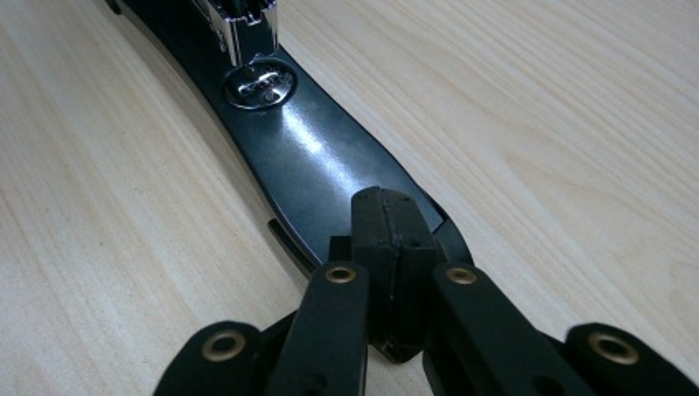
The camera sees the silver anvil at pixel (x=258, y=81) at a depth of 135 mm.
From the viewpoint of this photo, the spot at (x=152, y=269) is 117 mm away.
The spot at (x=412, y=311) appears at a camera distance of 76 mm.
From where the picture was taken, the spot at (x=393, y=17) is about 188 mm away.
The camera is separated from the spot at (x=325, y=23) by 179 mm.
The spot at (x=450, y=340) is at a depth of 62 mm.
